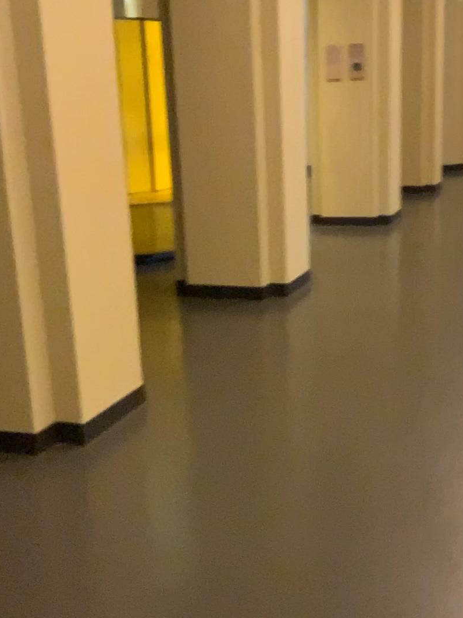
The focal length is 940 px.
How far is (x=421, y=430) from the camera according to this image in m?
3.77

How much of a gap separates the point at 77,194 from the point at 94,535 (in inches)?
54.9

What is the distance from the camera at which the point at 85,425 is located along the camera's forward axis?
3.94m

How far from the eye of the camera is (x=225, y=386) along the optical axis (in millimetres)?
4434

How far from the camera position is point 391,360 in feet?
15.3

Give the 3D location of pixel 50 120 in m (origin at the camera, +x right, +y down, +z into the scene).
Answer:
(-0.68, -0.71, 3.59)

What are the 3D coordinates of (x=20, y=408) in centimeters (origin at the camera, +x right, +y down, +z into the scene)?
(-83, 39, 374)

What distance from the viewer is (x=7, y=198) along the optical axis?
353cm

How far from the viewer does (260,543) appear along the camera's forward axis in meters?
2.90

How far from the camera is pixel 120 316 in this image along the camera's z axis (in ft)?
13.7

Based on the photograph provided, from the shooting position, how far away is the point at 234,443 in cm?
375

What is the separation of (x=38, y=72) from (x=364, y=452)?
189 centimetres

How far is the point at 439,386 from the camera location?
4263mm

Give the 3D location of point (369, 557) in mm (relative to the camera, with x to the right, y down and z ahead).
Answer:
(415, 747, 2784)
